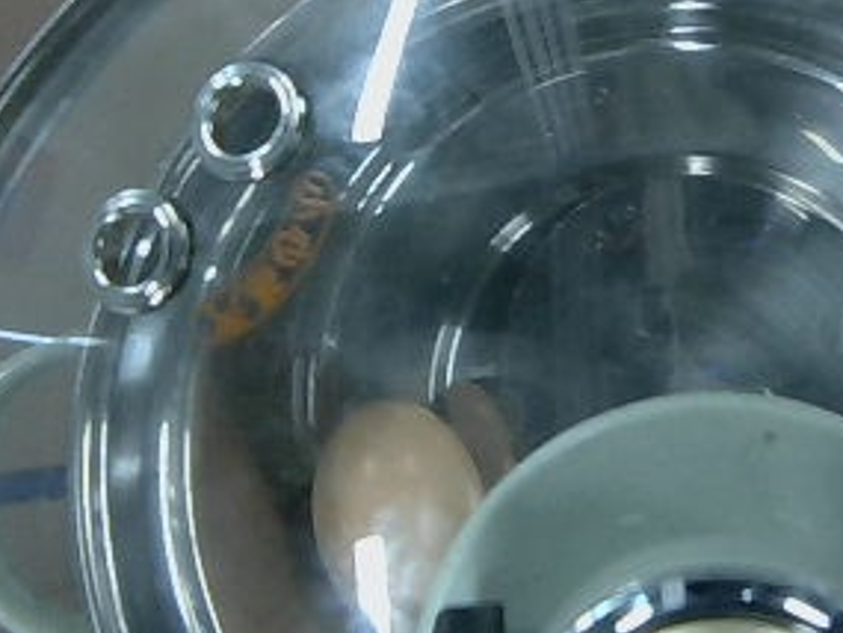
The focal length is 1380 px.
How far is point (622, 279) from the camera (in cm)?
28.9
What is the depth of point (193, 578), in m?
0.247
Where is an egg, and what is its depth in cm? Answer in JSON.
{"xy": [397, 480], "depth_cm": 28.0}
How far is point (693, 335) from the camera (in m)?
0.293
